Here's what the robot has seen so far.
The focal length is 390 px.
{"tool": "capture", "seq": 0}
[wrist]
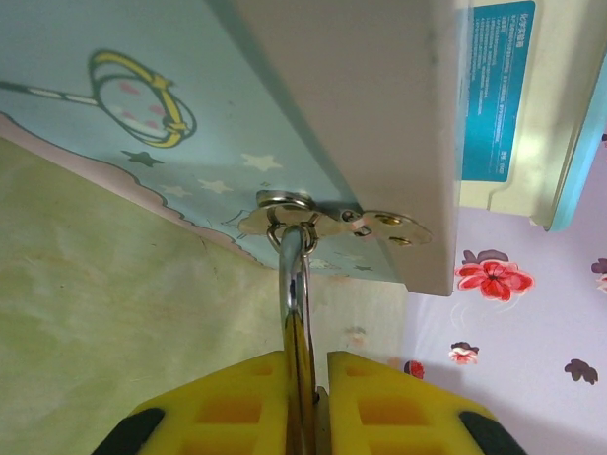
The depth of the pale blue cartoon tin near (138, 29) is 4 centimeters.
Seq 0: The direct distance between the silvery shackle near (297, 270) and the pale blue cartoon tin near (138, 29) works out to 5 centimeters.
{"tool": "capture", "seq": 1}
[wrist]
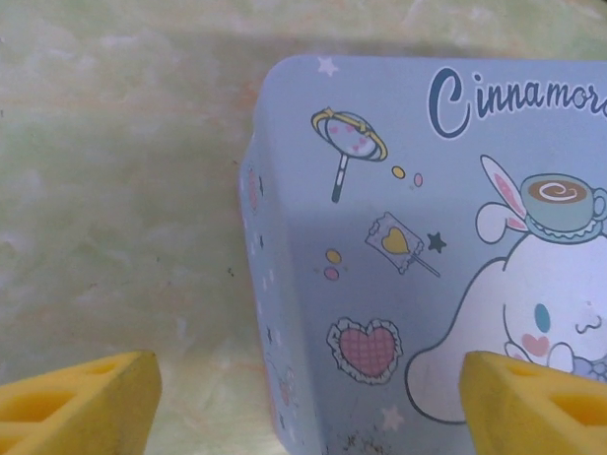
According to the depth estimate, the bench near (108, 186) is 15 centimeters from the camera.
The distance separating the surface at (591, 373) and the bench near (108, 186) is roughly 18 centimeters.
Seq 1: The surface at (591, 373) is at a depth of 11 centimeters.
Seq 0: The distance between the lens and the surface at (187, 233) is 12 centimeters.
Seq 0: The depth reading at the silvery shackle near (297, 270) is 7 centimeters.
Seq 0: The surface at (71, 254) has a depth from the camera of 8 centimeters.
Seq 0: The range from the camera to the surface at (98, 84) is 5 centimeters.
